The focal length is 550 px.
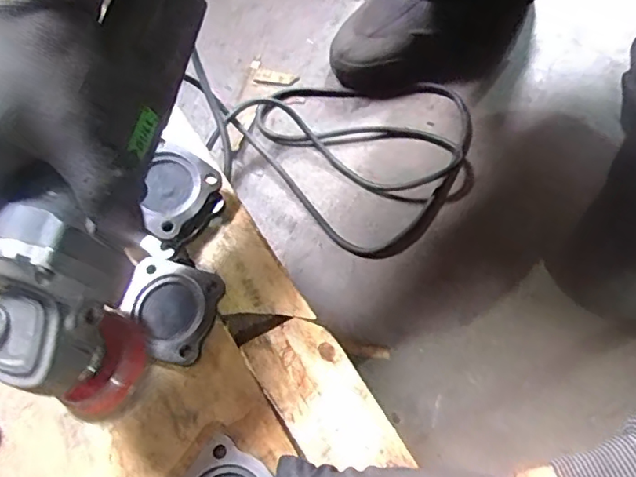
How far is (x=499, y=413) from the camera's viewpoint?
0.461 meters

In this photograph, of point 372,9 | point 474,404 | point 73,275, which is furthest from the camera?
point 372,9

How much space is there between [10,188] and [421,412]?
0.349 m

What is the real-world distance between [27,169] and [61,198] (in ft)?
0.070

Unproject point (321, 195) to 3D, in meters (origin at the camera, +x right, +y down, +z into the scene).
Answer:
(0.003, -0.043, 0.560)

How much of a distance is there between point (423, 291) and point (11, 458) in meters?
0.354

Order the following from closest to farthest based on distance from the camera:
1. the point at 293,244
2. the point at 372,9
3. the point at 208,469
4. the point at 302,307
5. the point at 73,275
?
the point at 73,275 → the point at 208,469 → the point at 302,307 → the point at 293,244 → the point at 372,9

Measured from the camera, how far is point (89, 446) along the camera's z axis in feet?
1.194

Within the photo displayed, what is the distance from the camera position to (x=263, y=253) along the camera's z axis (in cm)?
41.6

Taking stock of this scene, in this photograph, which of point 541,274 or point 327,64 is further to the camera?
point 327,64

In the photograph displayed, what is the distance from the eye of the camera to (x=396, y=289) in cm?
51.4

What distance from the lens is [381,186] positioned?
56.3 centimetres

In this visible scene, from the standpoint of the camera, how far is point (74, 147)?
273 millimetres

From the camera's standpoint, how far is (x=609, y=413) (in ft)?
1.513

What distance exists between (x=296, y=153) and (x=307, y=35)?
16.4cm

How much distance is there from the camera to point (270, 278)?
1.326ft

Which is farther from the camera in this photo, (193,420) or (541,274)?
(541,274)

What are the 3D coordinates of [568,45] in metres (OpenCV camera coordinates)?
(0.277, -0.214, 0.629)

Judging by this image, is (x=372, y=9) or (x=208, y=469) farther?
(x=372, y=9)

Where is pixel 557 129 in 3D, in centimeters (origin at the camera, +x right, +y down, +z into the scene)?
(25.4, -11.5, 59.8)

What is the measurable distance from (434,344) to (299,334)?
15.5 centimetres

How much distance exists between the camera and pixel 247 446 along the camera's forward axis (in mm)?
355

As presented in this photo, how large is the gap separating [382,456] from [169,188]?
0.244 meters
